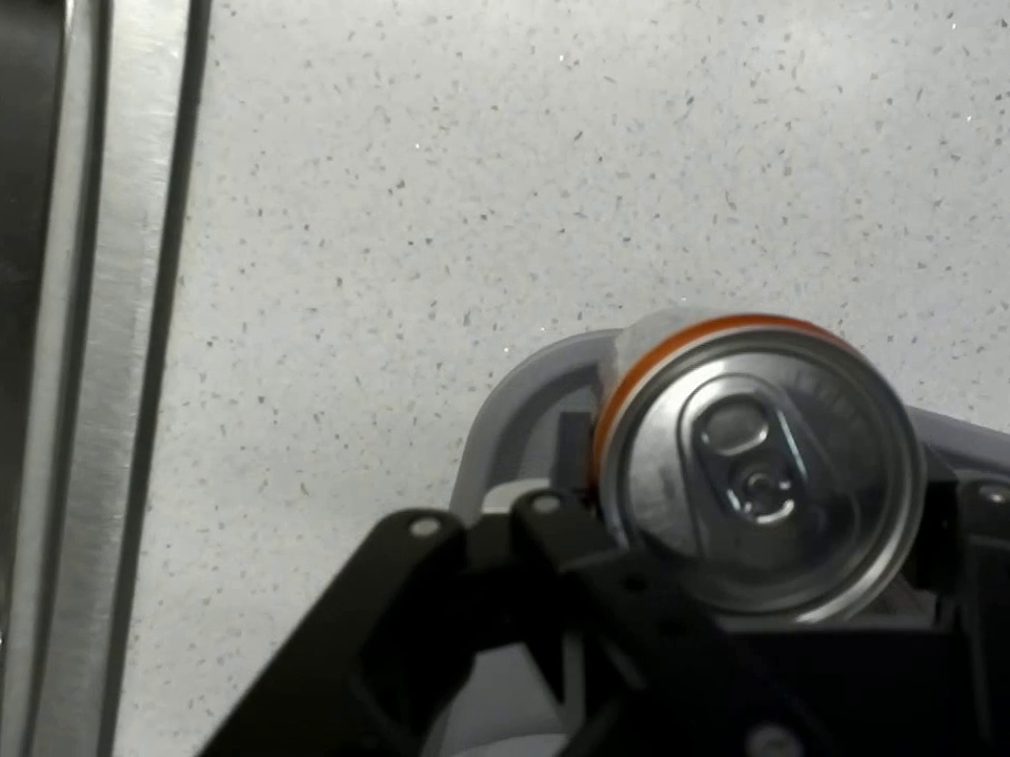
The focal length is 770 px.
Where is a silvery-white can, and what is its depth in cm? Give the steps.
Location: (761, 474)
Endpoints: (593, 453), (925, 478)
Apparent size = √((925 − 593)² + (478 − 453)²) = 333 px
True size ≈ 5.8 cm
Distance = focal length × true size / apparent size = 770 × 5.8 / 333 = 13.4 cm
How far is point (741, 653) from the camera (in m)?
0.08
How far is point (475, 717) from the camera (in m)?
0.30
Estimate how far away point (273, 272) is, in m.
0.28
